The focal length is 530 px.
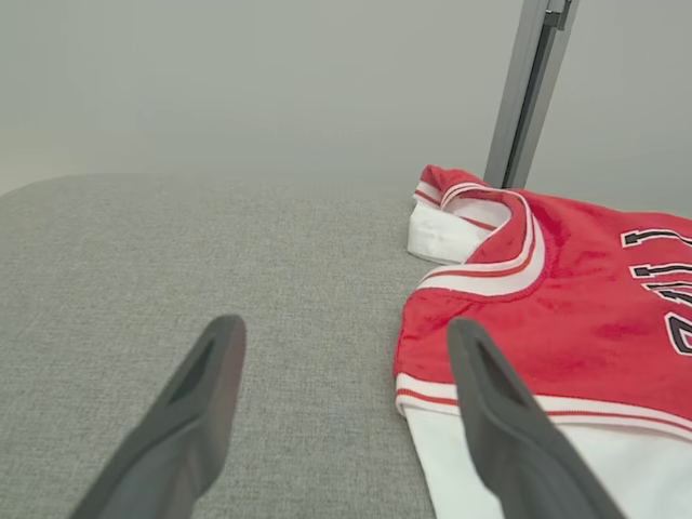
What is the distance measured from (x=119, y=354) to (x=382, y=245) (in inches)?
7.15

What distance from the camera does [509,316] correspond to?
0.924 feet

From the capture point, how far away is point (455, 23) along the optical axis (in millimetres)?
682

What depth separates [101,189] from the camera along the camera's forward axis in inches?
18.21

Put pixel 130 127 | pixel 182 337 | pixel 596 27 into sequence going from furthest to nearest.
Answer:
pixel 130 127
pixel 596 27
pixel 182 337

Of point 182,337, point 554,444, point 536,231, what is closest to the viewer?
point 554,444

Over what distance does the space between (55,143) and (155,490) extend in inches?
33.62

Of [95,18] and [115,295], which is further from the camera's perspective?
[95,18]

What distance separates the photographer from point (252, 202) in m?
0.433

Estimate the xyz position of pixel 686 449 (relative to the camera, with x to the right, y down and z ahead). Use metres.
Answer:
(0.136, 0.076, 0.200)

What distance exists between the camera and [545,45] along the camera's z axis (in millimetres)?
703

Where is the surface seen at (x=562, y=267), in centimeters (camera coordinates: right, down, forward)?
(13.3, 0.5, 32.1)

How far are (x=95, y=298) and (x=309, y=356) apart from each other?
13.3 centimetres

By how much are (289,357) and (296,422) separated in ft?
0.138

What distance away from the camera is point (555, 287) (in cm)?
30.8

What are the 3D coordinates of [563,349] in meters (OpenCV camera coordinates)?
(0.107, 0.044, 0.254)

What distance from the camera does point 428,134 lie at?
0.754m

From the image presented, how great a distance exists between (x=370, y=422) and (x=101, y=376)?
0.424 feet

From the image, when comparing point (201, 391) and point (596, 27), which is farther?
point (596, 27)

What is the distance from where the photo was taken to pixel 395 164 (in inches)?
30.65

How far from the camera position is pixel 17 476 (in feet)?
0.669

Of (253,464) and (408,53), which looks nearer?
(253,464)

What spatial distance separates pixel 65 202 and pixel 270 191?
0.537 ft
